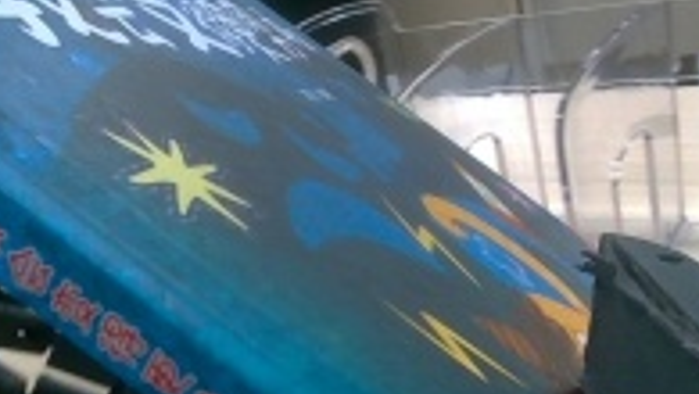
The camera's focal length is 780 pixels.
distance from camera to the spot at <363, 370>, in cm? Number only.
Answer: 7.3
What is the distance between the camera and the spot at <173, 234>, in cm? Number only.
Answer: 7.3
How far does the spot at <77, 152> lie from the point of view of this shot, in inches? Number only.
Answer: 2.9
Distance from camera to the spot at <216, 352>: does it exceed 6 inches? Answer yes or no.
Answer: No
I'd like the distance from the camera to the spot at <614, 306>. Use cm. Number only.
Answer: 9.4
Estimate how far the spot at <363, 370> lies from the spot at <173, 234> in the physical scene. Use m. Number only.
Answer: 0.022
